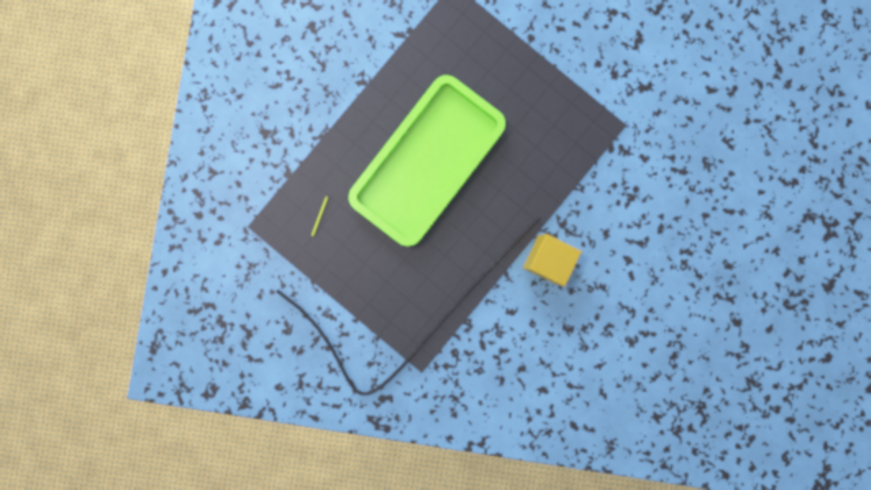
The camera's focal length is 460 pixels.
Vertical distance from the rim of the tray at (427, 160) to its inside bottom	1.1 centimetres
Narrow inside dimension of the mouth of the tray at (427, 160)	7.8 centimetres
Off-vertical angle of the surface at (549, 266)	90 degrees
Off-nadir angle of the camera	1 degree
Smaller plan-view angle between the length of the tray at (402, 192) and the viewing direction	39 degrees
